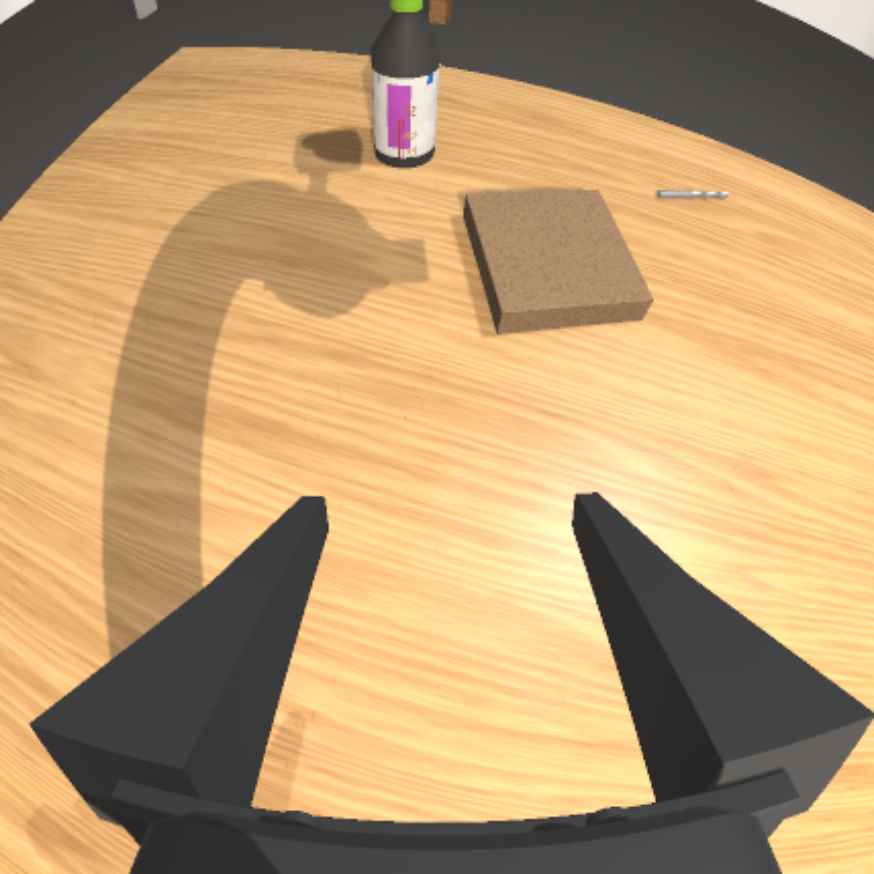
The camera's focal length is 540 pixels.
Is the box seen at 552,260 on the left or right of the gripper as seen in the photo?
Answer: Right
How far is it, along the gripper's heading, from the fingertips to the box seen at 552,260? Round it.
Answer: About 35 centimeters
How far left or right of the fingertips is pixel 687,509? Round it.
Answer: Right by 19 centimeters
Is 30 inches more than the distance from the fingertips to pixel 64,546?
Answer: Yes
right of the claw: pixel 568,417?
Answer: Yes
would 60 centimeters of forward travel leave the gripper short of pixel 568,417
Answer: No
